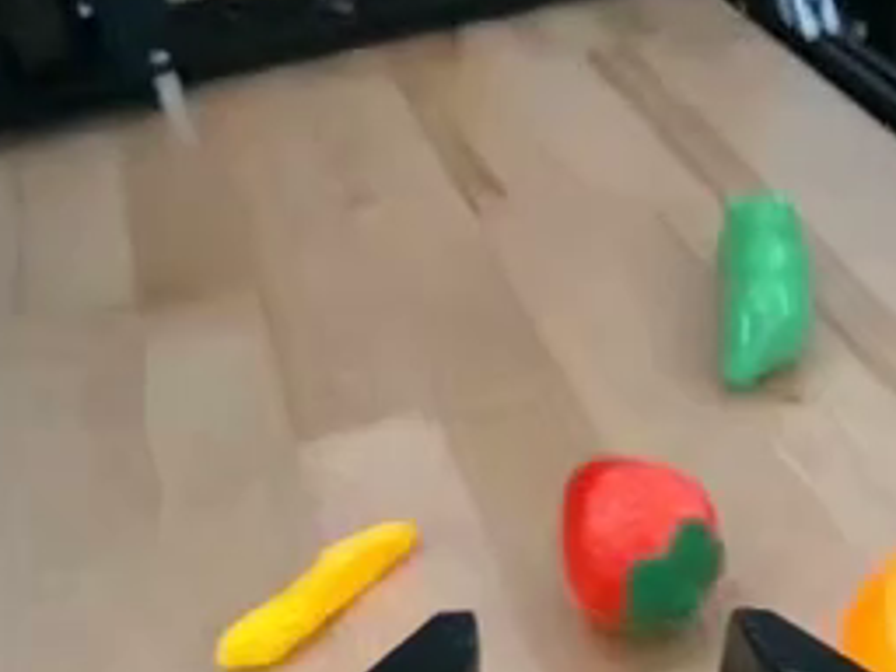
A grasp on the red strawberry requires a jaw opening of about 4.0 centimeters.
The red strawberry appears at a camera distance of 27.8 centimeters.
